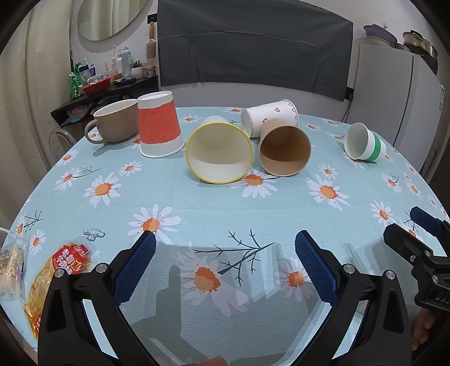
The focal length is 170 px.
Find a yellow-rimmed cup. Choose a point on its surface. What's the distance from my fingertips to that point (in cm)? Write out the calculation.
Where the fingertips would meet: pixel (224, 228), depth ≈ 13.1 cm
Yellow-rimmed cup: pixel (219, 150), depth ≈ 20.2 cm
Forward = object depth - fingertip depth = 20.2 - 13.1 = 7.1 cm
Right of the fingertips ≈ -0.6 cm
Down from the fingertips ≈ -7.4 cm
Distance = √(forward² + right² + down²) = √(7.1² + (-0.6)² + (-7.4)²) = 10.3 cm
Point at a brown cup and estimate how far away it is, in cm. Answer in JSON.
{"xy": [116, 121], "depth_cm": 25.3}
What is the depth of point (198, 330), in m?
0.09
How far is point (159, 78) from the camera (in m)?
0.83
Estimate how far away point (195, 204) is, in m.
0.18
